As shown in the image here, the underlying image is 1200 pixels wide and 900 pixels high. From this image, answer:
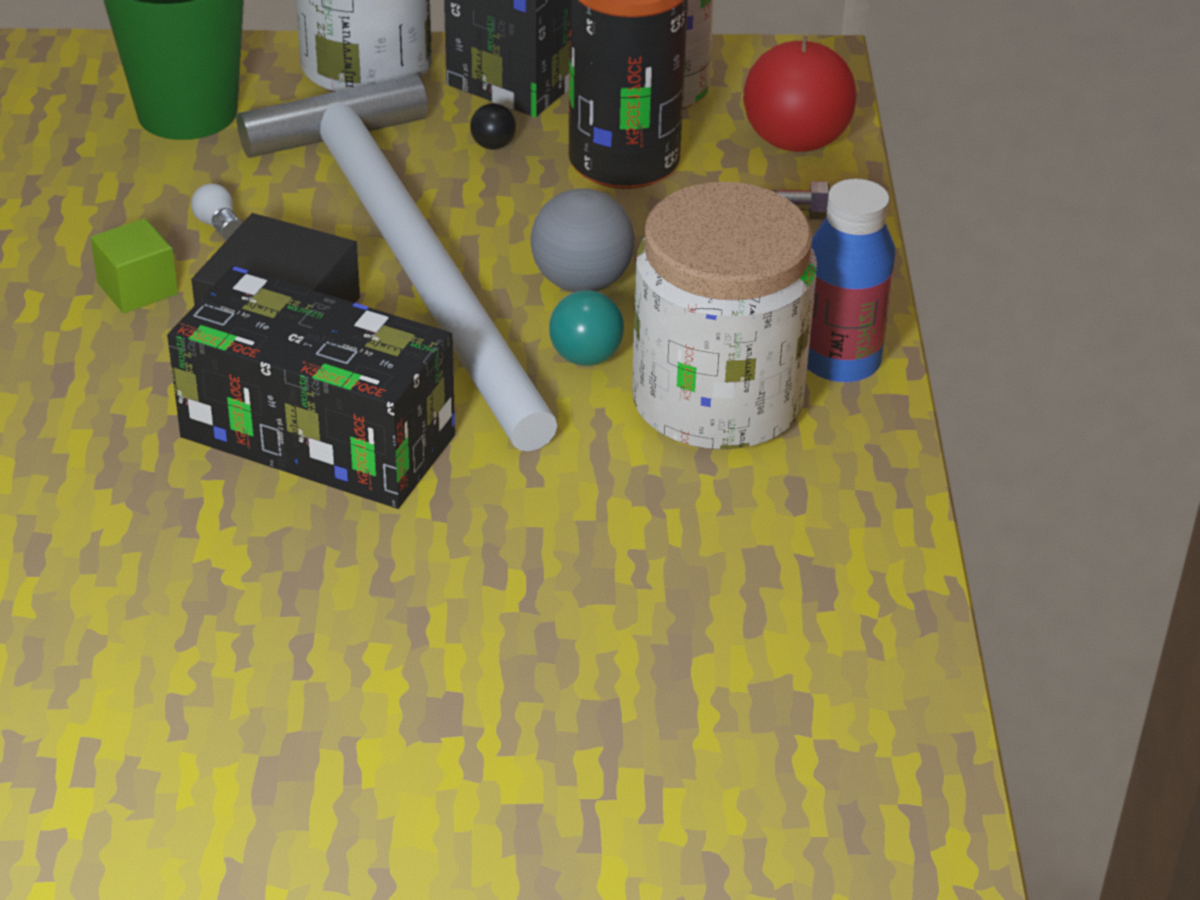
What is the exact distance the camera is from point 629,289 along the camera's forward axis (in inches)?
51.31

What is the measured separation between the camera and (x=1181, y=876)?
1.84 meters

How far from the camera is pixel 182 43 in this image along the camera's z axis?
135.1 centimetres

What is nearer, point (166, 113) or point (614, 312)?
point (614, 312)

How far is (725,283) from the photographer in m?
1.13

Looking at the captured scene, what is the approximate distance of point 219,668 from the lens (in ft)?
3.55

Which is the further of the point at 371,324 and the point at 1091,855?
the point at 1091,855

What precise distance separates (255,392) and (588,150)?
29.9 centimetres

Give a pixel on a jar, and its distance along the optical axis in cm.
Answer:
[723, 315], 114.0 cm

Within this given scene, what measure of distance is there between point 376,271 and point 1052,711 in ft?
3.88

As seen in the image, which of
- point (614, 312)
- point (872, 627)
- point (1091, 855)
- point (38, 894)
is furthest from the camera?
point (1091, 855)

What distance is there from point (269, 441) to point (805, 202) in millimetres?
358

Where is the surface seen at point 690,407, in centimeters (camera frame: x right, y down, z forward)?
(4.5, -2.1, 118.2)

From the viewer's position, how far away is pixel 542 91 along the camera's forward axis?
1423mm

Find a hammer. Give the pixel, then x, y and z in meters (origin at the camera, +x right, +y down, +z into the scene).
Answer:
(407, 232), at (-0.106, -0.119, 1.298)

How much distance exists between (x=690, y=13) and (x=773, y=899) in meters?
0.60

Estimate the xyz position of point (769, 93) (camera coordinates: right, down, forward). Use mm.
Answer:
(98, -206, 1370)

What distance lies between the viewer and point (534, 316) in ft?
4.21

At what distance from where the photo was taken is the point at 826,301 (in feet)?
3.99
